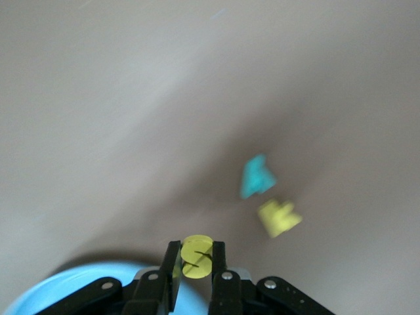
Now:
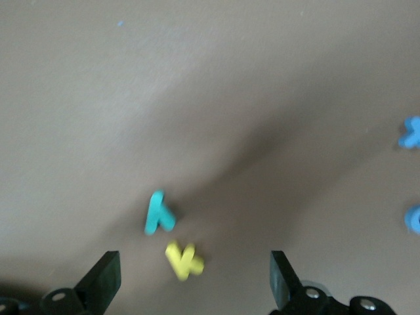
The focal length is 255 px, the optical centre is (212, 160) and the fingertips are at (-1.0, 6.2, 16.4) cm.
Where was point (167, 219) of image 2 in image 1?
[265, 181]
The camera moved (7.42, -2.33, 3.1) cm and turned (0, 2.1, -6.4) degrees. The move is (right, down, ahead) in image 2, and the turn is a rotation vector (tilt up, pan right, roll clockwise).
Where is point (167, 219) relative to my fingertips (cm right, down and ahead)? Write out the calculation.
In image 1: (265, 181)
Lens distortion: small
Without the rotation = (265, 181) rotated by (0, -2.1, 6.4) degrees = (253, 186)
Parallax in x = 253 - 167 = 86 px
Pixels from centre = 253 - 212 = 41 px
Depth = (focal length * move right - pixels from centre * move ahead) / parallax = (255 * 7.42 - 41 * 3.1) / 86 = (1892.1 - 127.1) / 86 = 1765 / 86 = 20.5 cm
Right of the camera = (x - centre x) * depth / focal length = (167 - 212) * 20.5 / 255 = -3.6 cm
Down from the camera = (y - centre y) * depth / focal length = (219 - 160) * 20.5 / 255 = 4.7 cm
From the fingertips = (right, down, depth) - fingertips = (-3.6, 4.7, 20.5) - (-1.0, 6.2, 16.4) = (-2.6, -1.5, 4.1) cm
Between the fingers? no
